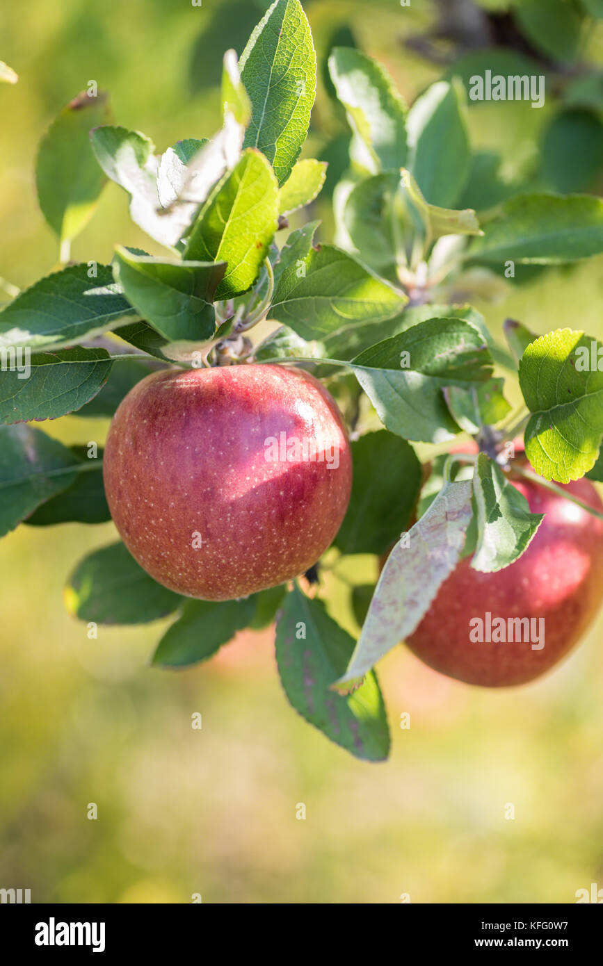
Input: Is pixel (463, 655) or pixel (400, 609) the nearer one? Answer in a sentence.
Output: Pixel (400, 609) is closer.
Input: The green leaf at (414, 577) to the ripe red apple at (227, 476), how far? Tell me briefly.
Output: 66 mm or so.
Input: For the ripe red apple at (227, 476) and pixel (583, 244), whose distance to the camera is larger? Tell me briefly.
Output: Pixel (583, 244), by depth.
